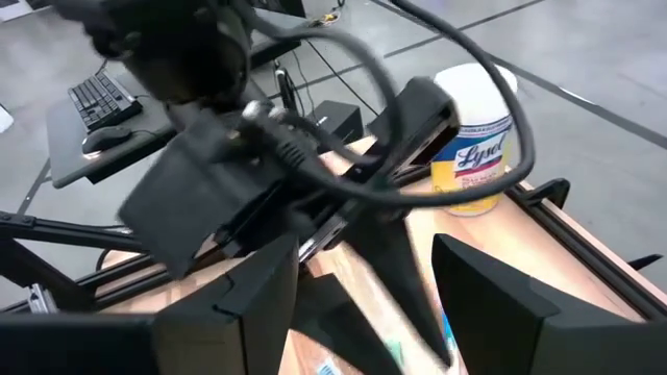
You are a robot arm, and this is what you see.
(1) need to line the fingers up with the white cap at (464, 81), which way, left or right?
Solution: right
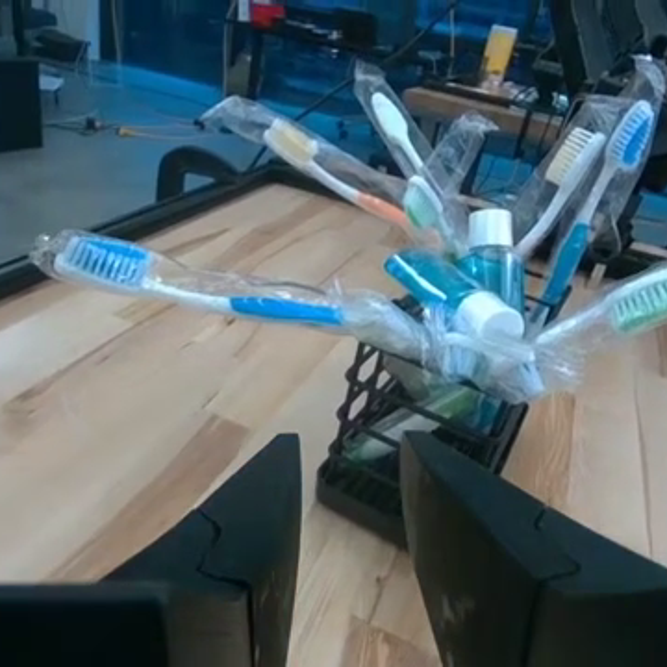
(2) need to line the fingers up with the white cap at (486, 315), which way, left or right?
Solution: right
